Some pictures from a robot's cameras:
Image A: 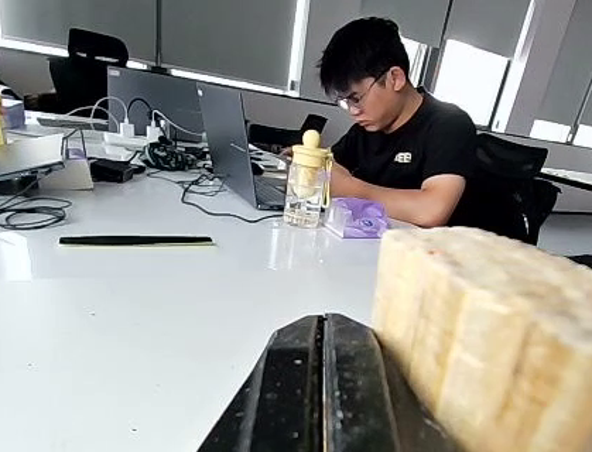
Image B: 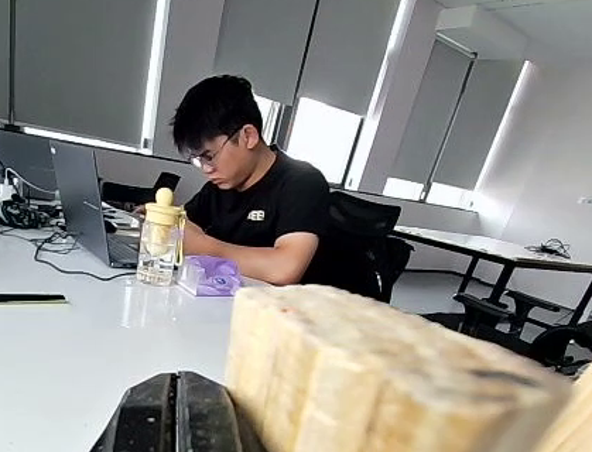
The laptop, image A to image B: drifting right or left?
left
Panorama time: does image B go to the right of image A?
yes
